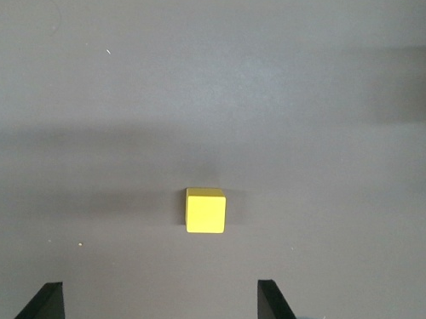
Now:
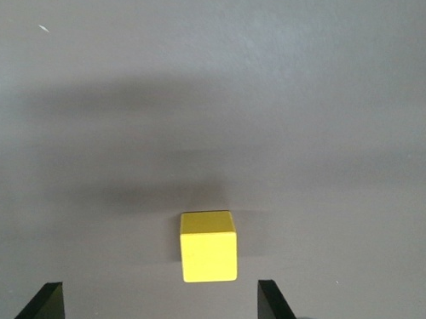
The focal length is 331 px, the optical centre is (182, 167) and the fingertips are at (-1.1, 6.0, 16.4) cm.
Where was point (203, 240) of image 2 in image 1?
[202, 201]
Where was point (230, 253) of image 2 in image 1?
[220, 212]
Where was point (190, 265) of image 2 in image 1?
[191, 219]
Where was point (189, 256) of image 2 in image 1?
[191, 212]
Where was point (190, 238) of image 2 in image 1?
[193, 199]
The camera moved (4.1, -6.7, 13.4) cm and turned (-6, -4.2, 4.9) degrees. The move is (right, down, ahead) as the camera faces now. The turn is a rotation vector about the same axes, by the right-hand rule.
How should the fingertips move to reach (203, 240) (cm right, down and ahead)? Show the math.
Match in image 1: (202, 201)
Lens distortion: small
Without the rotation = (202, 201) rotated by (6, 4.2, -4.9) degrees = (228, 163)
Disparity in y = 163 - 240 = -77 px
Pixels from centre = 163 - 167 = -4 px
Depth = (focal length × move down - pixels from centre × move ahead) / disparity = (331 × (-6.7) - (-4) × 13.4) / (-77) = (-2217.7 - (-53.6)) / (-77) = -2164.1 / (-77) = 28.1 cm
Right of the camera = (x - centre x) × depth / focal length = (203 - 182) × 28.1 / 331 = 1.8 cm
Down from the camera = (y - centre y) × depth / focal length = (240 - 167) × 28.1 / 331 = 6.2 cm
From the fingertips = (right, down, depth) - fingertips = (1.8, 6.2, 28.1) - (-1.1, 6.0, 16.4) = (2.9, 0.2, 11.7) cm
Between the fingers? no
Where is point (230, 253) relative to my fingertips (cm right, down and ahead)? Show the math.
Match in image 1: (220, 212)
Lens distortion: small
Without the rotation = (220, 212) rotated by (6, 4.2, -4.9) degrees = (247, 173)
Disparity in y = 173 - 253 = -80 px
Pixels from centre = 173 - 167 = 6 px
Depth = (focal length × move down - pixels from centre × move ahead) / disparity = (331 × (-6.7) - 6 × 13.4) / (-80) = (-2217.7 - 80.4) / (-80) = -2298.1 / (-80) = 28.7 cm
Right of the camera = (x - centre x) × depth / focal length = (230 - 182) × 28.7 / 331 = 4.2 cm
Down from the camera = (y - centre y) × depth / focal length = (253 - 167) × 28.7 / 331 = 7.5 cm
From the fingertips = (right, down, depth) - fingertips = (4.2, 7.5, 28.7) - (-1.1, 6.0, 16.4) = (5.3, 1.5, 12.3) cm
Between the fingers? no
